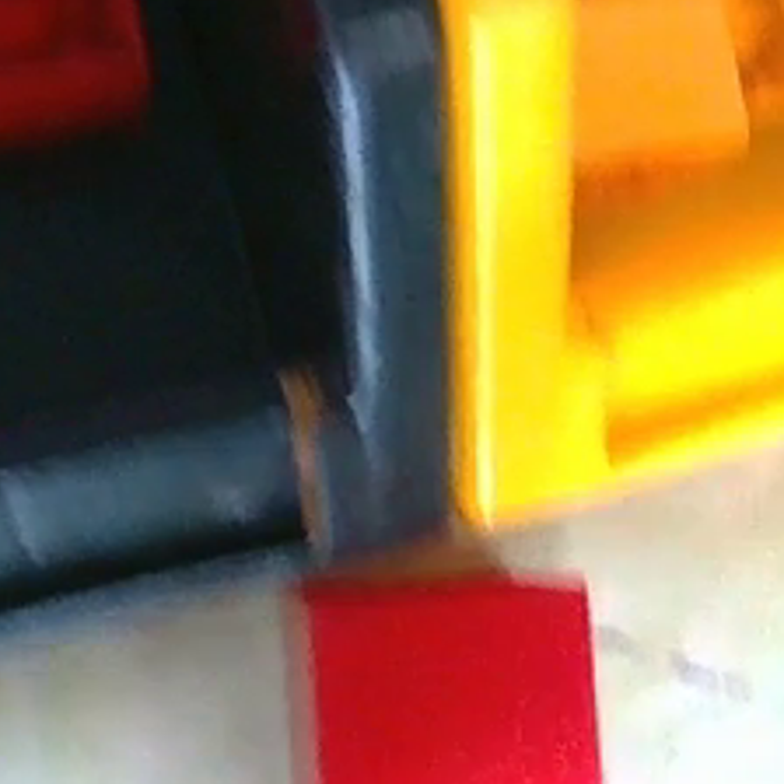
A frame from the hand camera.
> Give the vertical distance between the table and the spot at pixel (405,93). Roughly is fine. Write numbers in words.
eight centimetres
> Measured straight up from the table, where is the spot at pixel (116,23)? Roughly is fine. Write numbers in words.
two centimetres
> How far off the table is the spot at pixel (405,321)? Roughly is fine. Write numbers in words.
six centimetres
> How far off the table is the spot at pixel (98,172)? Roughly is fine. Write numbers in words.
zero centimetres
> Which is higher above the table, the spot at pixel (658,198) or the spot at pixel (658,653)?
the spot at pixel (658,198)
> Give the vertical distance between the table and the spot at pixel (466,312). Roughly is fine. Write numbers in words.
six centimetres
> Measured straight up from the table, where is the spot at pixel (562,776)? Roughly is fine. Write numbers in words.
three centimetres
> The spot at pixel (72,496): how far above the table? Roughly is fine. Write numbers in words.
four centimetres
